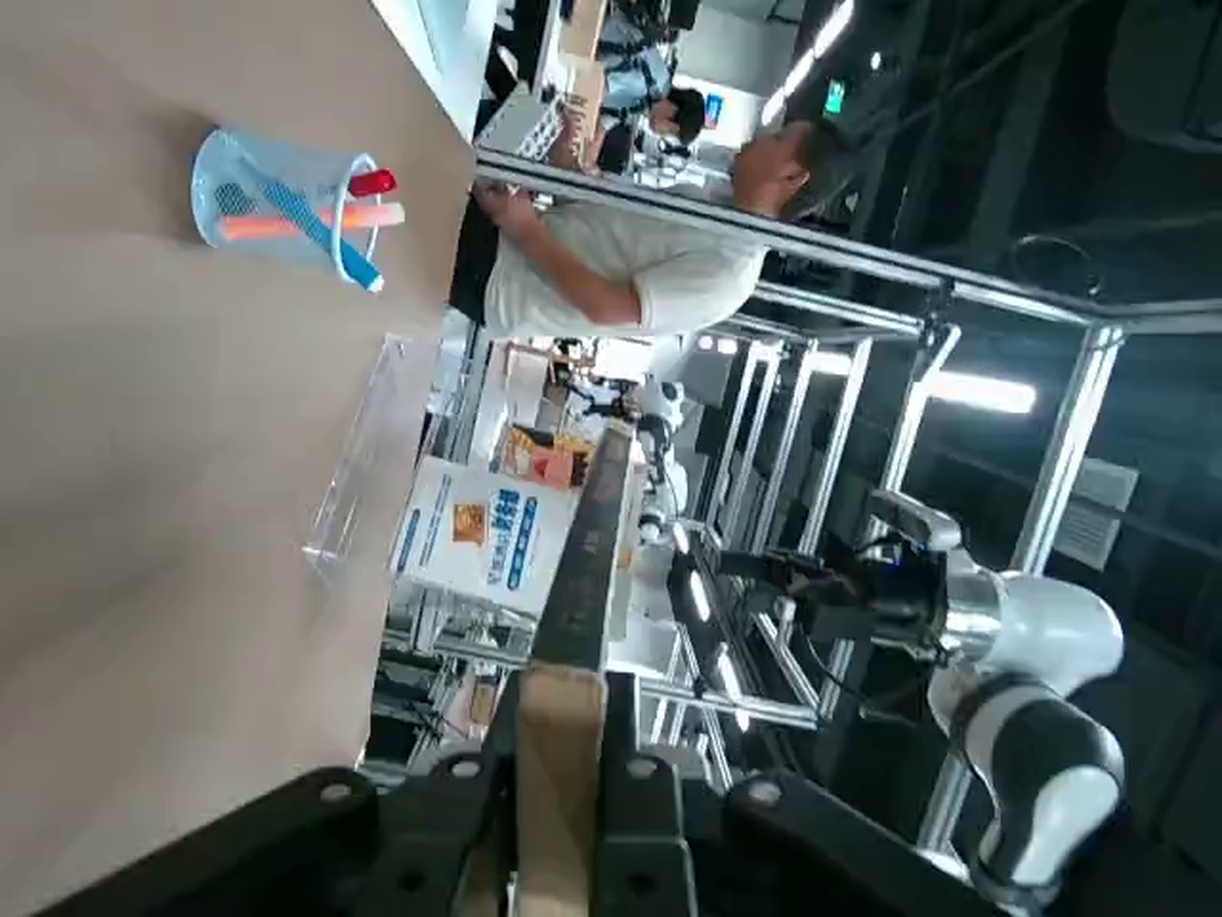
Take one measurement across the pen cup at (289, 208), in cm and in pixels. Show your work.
Actual span ≈ 8.0 cm
Edge pixels: (280, 259), (301, 148)
Apparent span = √((301 - 280)² + (259 - 148)²) = 113 px
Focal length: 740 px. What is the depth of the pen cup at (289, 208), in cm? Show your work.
Depth = focal length · actual span / apparent span = 740 · 8.0 / 113 = 52.4 cm
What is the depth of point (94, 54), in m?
0.38
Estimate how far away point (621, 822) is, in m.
0.10
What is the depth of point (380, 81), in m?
0.78
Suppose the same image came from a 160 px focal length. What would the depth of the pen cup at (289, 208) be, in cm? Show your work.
Depth = focal length · actual span / apparent span = 160 · 8.0 / 113 = 11.3 cm
